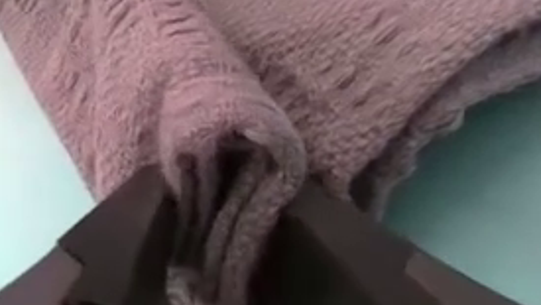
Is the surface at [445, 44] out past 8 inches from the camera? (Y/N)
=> N
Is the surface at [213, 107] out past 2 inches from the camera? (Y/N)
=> Y
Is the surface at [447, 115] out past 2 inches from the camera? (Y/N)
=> Y
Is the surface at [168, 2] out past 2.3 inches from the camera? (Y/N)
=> Y
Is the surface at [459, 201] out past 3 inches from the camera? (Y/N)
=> Y
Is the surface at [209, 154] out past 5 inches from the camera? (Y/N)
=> N
